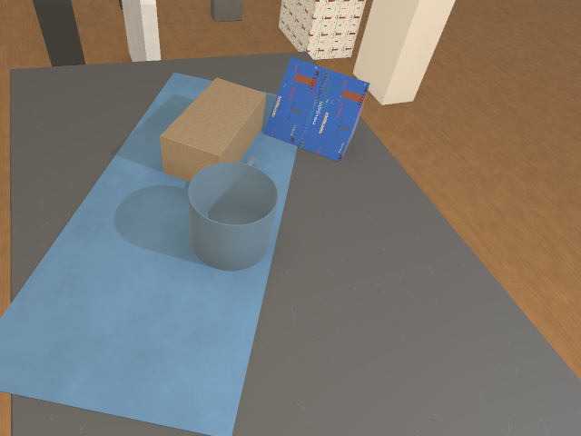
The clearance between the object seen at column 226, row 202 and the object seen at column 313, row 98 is 125 mm.
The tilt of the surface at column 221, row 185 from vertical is 0 deg.
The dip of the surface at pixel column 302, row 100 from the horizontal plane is 48 deg.
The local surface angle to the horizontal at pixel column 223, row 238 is 90 deg.
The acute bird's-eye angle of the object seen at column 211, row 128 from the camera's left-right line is 72 deg.
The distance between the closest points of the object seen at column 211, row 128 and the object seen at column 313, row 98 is 7 mm.
